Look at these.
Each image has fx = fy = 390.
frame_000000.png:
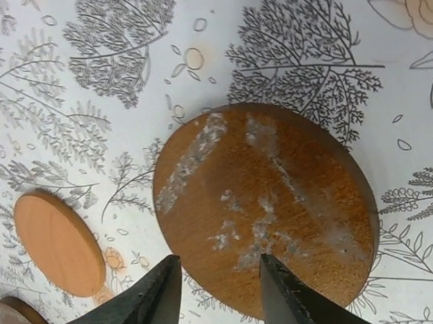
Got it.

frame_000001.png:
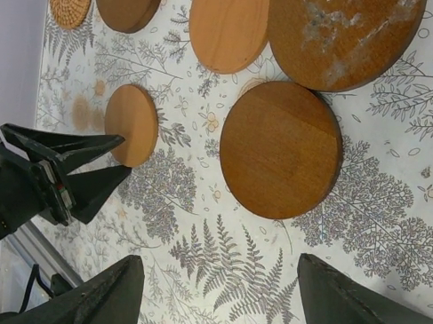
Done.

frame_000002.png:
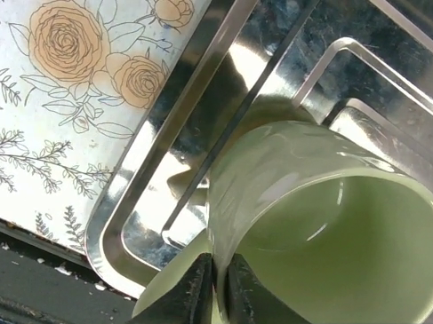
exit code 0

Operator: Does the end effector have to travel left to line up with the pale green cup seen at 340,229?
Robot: nope
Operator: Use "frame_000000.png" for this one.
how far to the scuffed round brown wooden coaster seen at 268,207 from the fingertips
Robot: Looks like 0.033 m.
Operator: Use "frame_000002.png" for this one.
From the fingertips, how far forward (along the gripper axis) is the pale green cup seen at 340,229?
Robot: It's 0.049 m.
